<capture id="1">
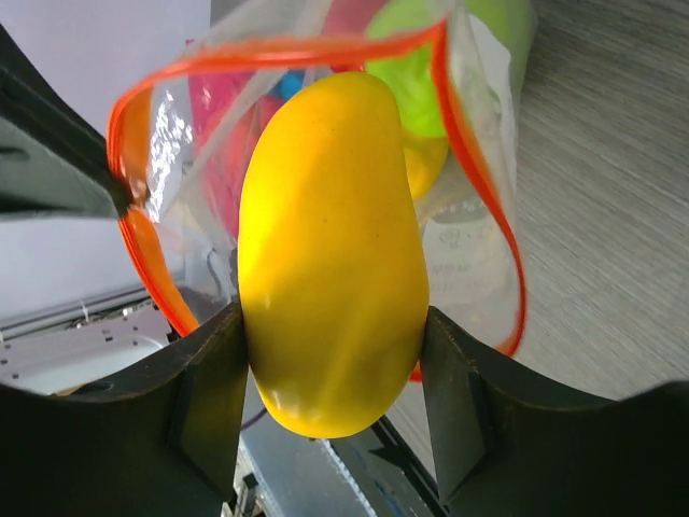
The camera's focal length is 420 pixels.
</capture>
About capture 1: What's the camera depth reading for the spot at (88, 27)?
Approximately 52.4 centimeters.
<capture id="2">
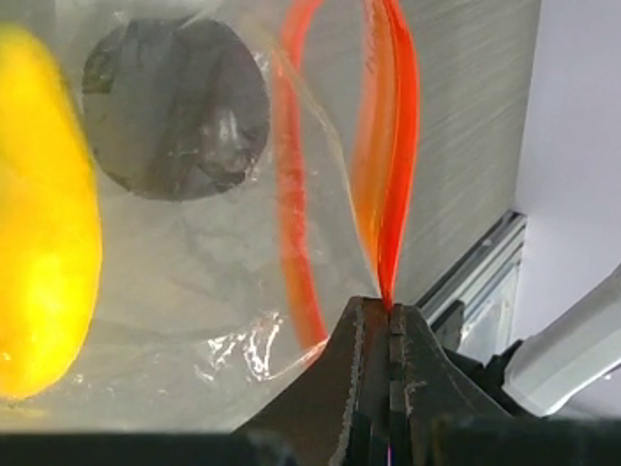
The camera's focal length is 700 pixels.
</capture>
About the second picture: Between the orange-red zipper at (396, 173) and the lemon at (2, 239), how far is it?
Approximately 15.0 centimeters.
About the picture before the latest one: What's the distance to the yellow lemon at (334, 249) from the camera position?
Approximately 11.6 centimeters.
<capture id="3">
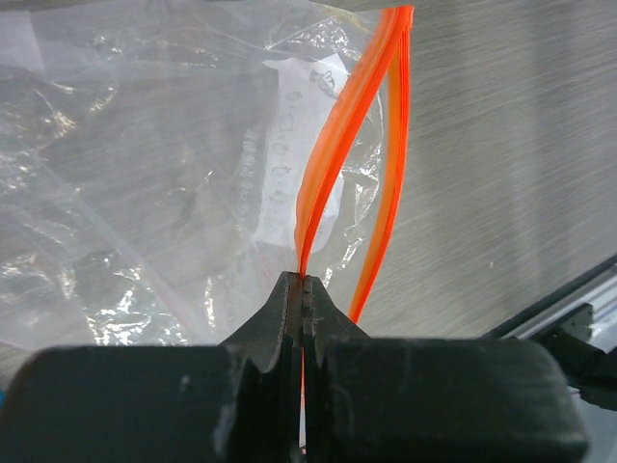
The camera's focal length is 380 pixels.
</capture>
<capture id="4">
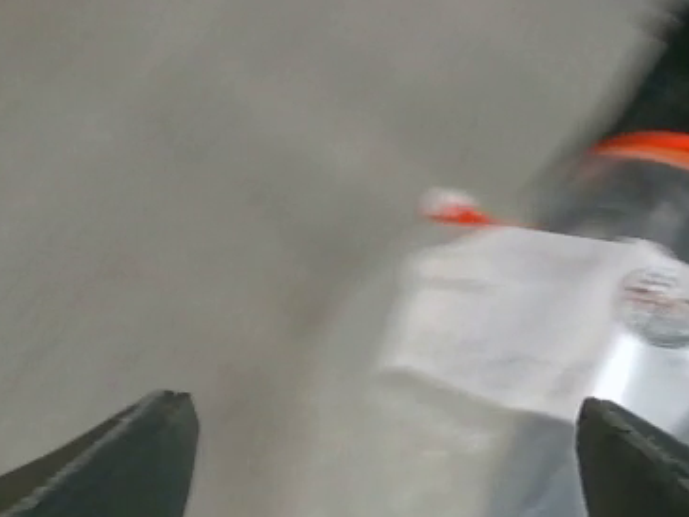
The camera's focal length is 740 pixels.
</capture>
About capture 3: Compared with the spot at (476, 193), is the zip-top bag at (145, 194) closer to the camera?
Yep.
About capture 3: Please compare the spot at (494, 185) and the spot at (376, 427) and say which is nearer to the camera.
The spot at (376, 427).
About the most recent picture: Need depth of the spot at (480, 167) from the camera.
Approximately 55.2 centimeters.
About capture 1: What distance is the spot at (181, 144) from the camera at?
Approximately 13.6 centimeters.
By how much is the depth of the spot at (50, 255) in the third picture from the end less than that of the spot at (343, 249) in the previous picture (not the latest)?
11.3 centimeters.
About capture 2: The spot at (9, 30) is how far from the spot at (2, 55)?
Approximately 1.6 centimeters.
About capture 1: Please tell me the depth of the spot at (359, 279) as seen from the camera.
Approximately 11.7 centimeters.
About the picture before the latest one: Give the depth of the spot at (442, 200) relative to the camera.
Approximately 41.8 centimeters.
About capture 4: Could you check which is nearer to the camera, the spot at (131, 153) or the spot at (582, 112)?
The spot at (131, 153).
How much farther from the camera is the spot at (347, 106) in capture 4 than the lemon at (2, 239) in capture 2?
27.8 centimeters.
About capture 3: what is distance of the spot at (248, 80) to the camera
Approximately 30.2 centimeters.
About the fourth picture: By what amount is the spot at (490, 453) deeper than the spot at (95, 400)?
Approximately 6.9 centimeters.
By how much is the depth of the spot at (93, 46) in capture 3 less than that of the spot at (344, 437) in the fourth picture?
19.3 centimeters.
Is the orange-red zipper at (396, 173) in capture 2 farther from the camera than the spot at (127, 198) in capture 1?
Yep.
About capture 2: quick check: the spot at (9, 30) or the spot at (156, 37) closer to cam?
The spot at (9, 30).
